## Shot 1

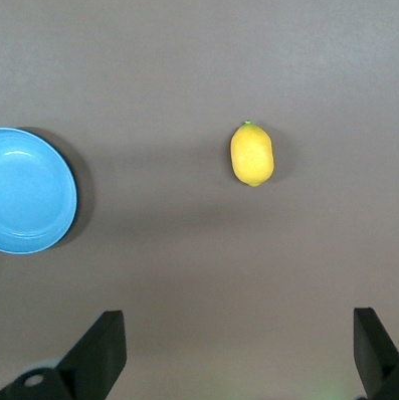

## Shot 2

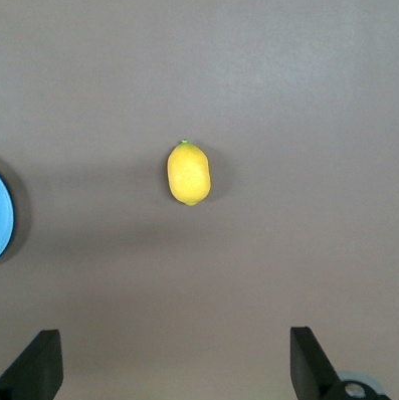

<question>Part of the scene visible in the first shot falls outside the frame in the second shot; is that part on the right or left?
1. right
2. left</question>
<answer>2</answer>
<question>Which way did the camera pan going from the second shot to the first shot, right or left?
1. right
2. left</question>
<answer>2</answer>
